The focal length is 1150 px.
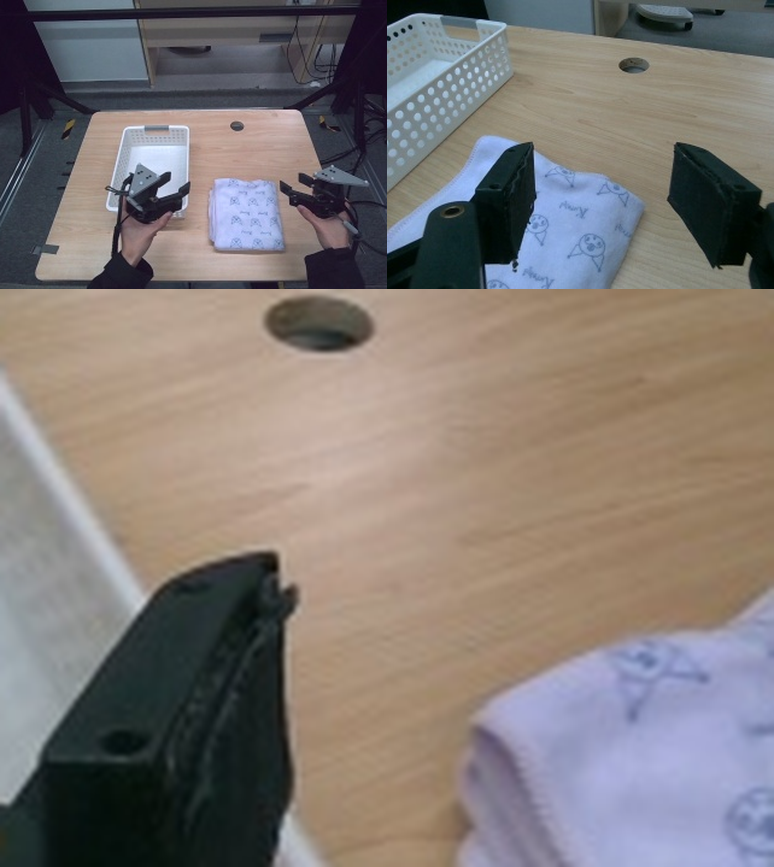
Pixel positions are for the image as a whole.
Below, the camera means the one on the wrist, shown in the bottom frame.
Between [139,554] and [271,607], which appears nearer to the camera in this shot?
[271,607]

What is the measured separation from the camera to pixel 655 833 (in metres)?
0.294

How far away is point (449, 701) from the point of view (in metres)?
0.359

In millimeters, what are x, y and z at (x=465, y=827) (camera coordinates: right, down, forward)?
(23, 71, 324)

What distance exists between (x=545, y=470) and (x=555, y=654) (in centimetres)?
10.1

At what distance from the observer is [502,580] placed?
403 millimetres

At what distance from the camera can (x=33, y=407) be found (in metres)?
0.454

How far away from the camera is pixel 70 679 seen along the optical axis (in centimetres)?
32.2

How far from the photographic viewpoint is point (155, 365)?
48.4 centimetres

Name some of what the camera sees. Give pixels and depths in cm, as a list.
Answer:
- cloth (703, 833): 29.5 cm

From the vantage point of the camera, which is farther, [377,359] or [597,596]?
[377,359]

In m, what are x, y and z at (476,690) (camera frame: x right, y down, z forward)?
(0.029, 0.036, 0.362)

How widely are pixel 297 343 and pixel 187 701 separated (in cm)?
44.4

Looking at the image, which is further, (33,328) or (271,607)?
(33,328)

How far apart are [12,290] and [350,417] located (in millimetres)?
171

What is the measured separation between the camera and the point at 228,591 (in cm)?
9.3

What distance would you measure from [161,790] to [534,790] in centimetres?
23.2

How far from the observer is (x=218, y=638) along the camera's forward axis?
0.282 ft
